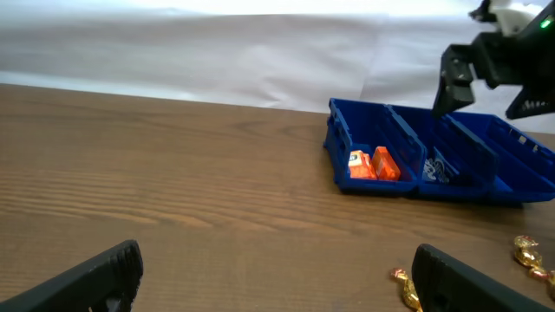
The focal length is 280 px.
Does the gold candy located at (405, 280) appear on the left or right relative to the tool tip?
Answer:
right
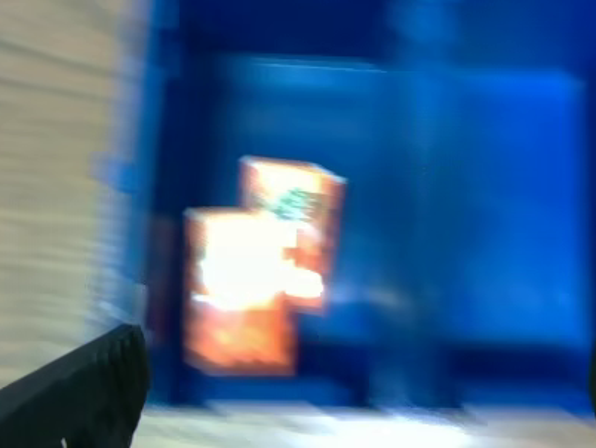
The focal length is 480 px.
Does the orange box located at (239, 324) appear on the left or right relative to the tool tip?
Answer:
left
